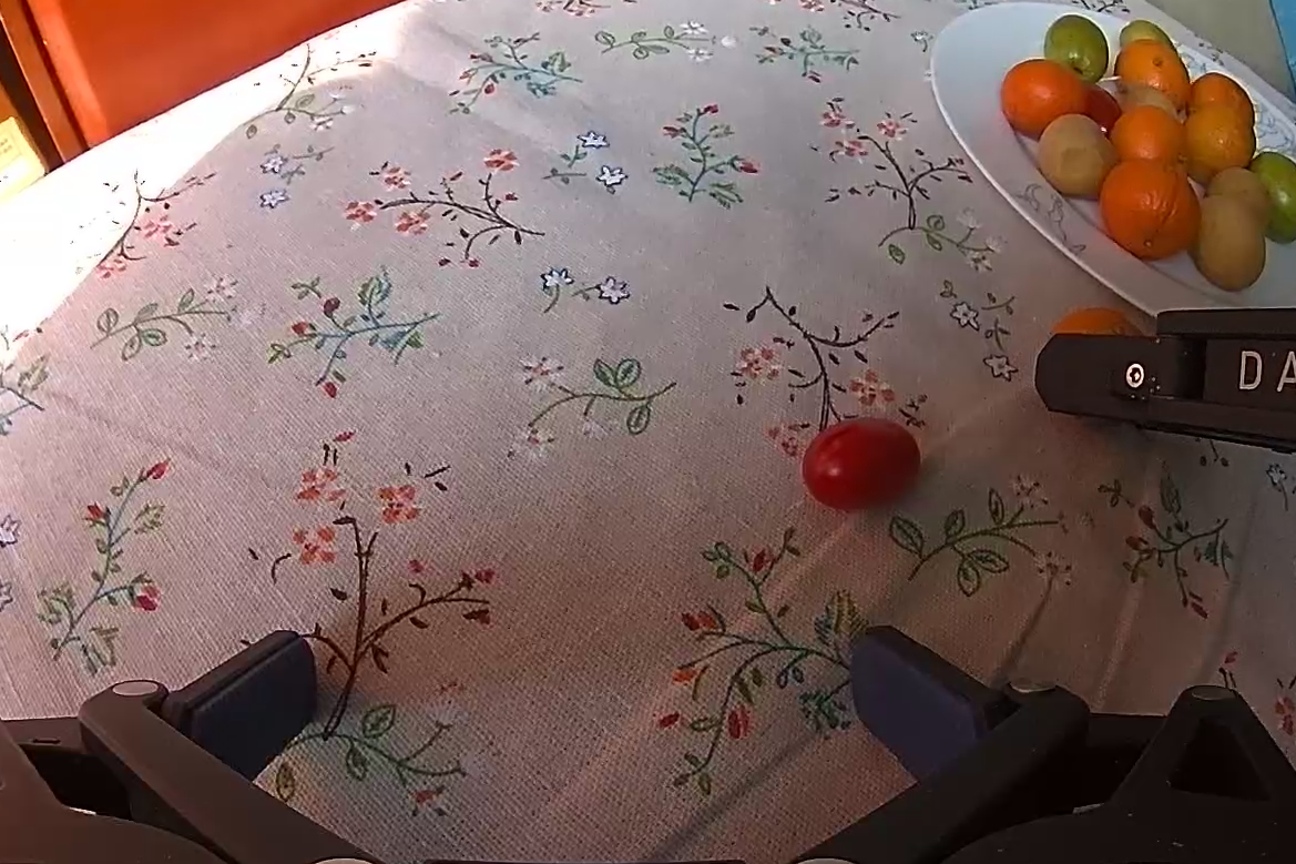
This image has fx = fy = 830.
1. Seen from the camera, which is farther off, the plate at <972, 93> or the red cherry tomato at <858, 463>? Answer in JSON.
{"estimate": "plate"}
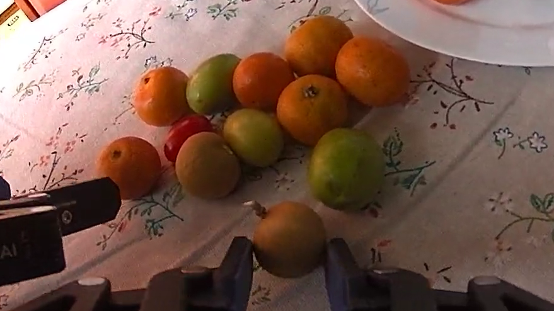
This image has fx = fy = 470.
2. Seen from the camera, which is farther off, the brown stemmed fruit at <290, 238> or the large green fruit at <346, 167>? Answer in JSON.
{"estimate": "large green fruit"}
